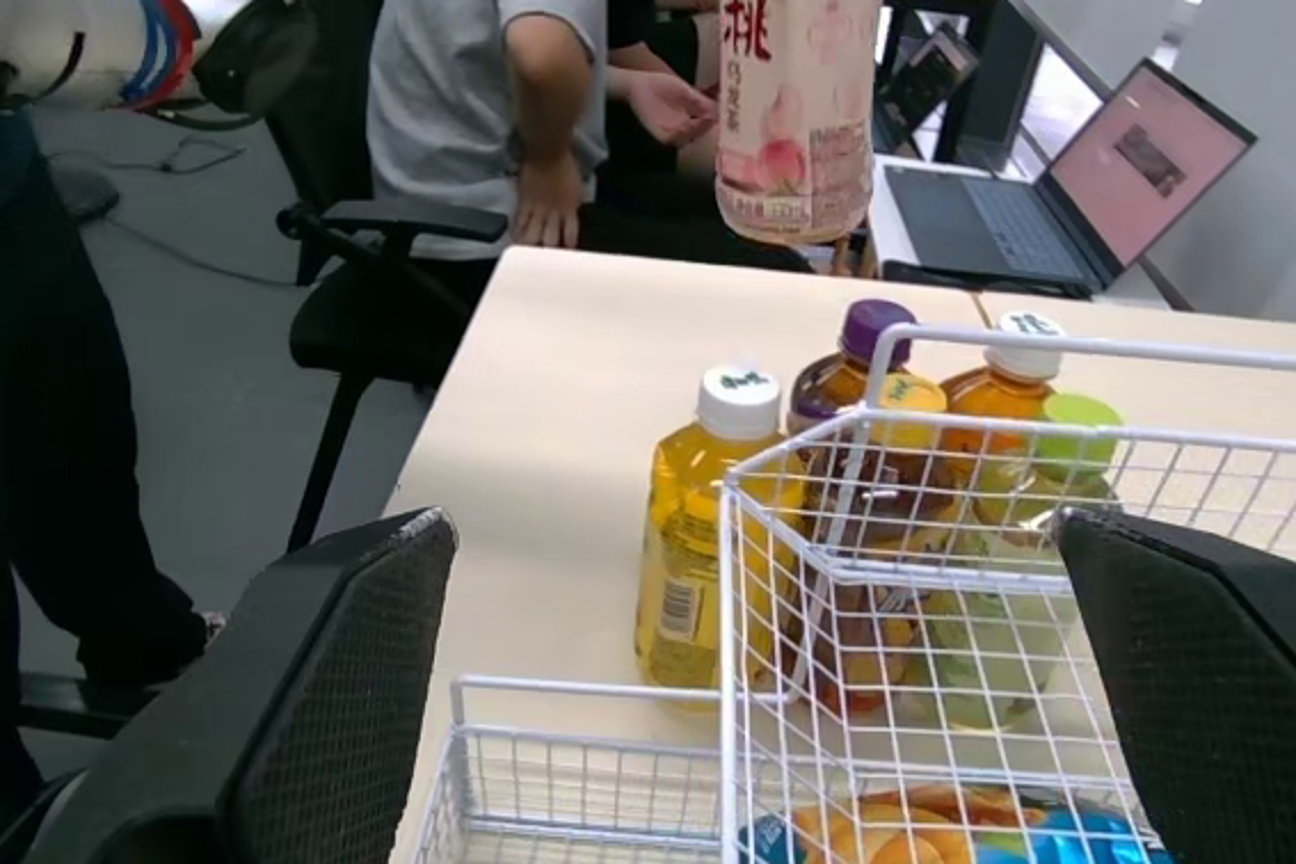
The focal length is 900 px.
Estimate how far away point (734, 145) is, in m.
0.288
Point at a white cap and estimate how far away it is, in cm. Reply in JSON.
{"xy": [739, 408], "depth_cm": 33.2}
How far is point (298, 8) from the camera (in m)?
0.387
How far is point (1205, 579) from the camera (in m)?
0.077
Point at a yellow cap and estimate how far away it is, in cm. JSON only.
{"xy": [906, 392], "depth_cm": 34.2}
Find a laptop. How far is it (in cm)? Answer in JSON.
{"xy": [1155, 149], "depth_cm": 104.5}
